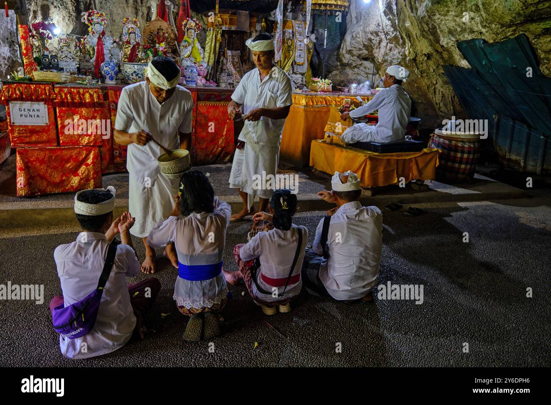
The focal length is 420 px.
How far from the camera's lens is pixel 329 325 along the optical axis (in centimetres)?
288

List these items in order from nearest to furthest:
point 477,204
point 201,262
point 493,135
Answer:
point 201,262 < point 477,204 < point 493,135

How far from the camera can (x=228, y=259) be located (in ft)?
12.7

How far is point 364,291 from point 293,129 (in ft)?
14.7

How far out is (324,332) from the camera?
2793 mm

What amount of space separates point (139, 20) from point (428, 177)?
7.10 metres

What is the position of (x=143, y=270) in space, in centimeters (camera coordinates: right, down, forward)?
(-111, 57, 353)

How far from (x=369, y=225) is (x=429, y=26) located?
5782mm

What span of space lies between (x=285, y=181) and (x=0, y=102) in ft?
12.0

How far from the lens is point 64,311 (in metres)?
2.22

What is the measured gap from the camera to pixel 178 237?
2590 mm

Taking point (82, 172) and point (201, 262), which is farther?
point (82, 172)

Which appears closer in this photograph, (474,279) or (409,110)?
(474,279)

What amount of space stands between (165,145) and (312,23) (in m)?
7.76

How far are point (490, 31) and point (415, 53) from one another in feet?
8.63

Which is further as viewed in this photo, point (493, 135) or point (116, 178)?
point (493, 135)

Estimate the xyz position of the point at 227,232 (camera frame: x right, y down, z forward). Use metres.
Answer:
(-0.51, 0.32, 4.47)

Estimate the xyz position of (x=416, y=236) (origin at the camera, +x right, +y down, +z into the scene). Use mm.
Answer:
(1558, 372, 4633)

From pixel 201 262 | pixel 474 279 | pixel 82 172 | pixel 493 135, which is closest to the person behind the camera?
pixel 201 262

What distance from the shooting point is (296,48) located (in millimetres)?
8016

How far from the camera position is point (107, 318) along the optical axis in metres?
2.38

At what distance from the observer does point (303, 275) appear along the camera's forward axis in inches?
130

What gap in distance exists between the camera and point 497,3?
5.44 metres
